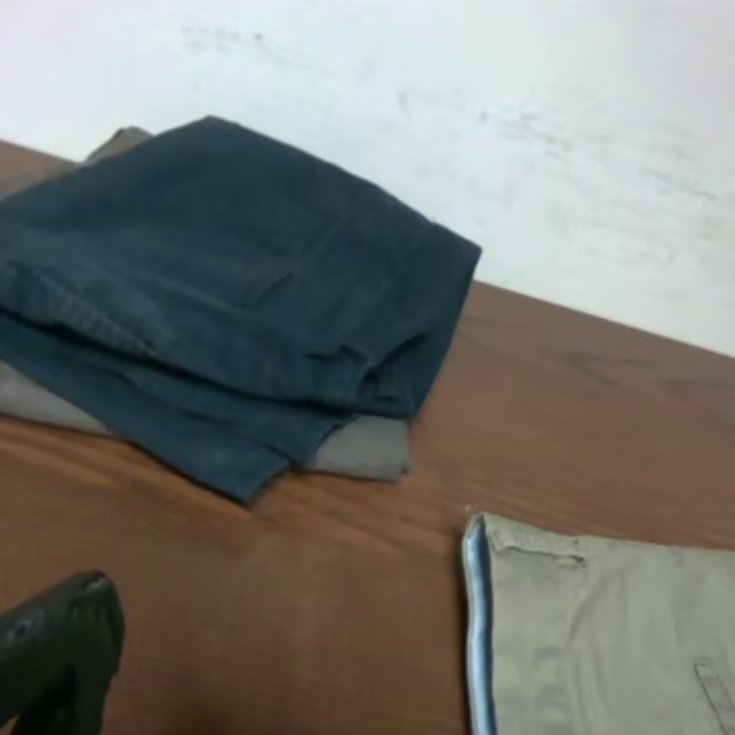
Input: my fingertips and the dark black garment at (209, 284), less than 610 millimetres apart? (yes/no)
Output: Yes
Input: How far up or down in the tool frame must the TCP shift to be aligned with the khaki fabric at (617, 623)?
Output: Down 179 millimetres
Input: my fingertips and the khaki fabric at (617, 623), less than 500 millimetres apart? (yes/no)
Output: Yes
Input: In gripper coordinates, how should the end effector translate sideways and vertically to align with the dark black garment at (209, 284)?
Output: Left 136 millimetres, down 56 millimetres
